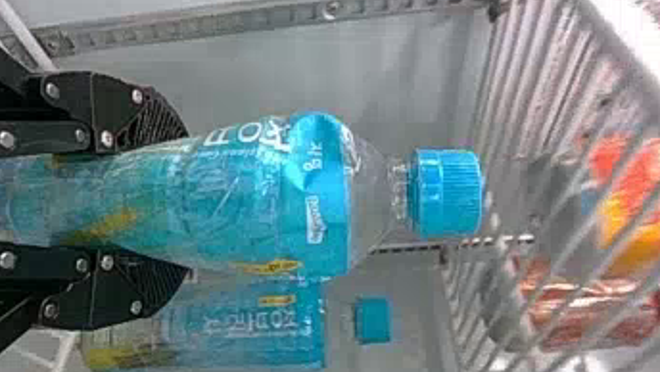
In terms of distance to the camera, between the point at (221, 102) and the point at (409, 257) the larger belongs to the point at (409, 257).
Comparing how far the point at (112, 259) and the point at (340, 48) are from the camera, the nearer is the point at (112, 259).
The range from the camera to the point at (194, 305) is 268 millimeters.
